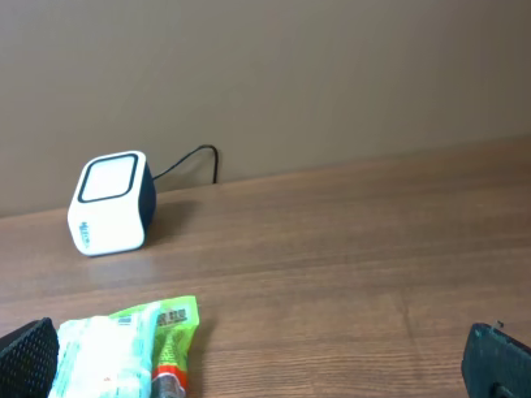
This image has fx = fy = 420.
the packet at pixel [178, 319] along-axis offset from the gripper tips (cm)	19.8
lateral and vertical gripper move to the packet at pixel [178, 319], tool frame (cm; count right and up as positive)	[-6.8, -17.2]
